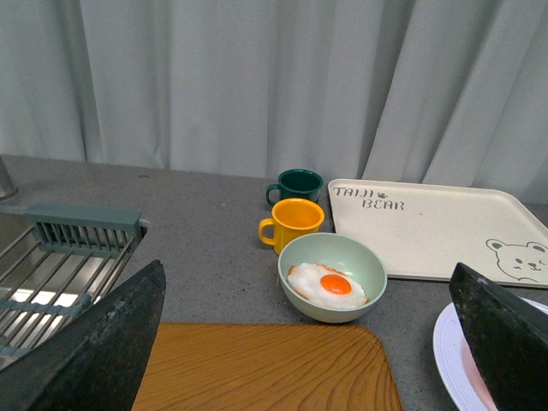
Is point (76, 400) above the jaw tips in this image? No.
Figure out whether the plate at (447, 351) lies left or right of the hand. I'd say right.
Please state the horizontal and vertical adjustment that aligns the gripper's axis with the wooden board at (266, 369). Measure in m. Move 0.016 meters to the left and 0.249 meters down.
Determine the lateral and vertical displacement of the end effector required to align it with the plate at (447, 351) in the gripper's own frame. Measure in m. The in-plane displacement from the gripper axis to the plate at (447, 351) amounts to 0.178 meters to the right and 0.243 meters down.
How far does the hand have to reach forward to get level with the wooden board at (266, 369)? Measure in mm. 145 millimeters in the pointing direction.
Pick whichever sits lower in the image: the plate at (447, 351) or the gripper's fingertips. The plate at (447, 351) is lower in the image.
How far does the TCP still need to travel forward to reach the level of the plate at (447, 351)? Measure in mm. 162 millimeters.
